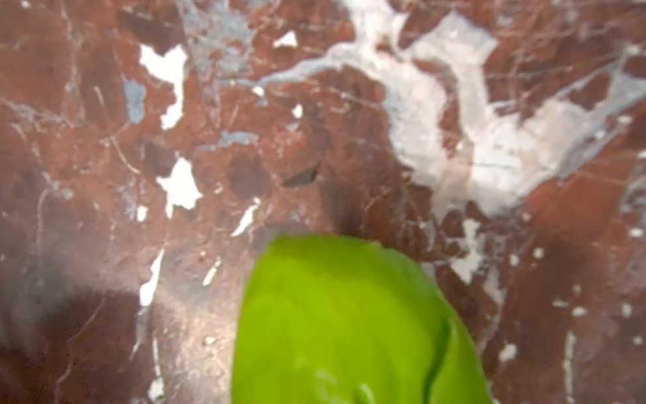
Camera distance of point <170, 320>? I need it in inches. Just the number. 4.3
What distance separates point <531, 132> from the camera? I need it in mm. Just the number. 89
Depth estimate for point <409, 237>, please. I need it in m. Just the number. 0.096
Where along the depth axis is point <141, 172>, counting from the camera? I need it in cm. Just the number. 10.9
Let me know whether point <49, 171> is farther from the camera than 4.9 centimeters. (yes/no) Yes
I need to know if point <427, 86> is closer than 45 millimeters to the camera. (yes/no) No
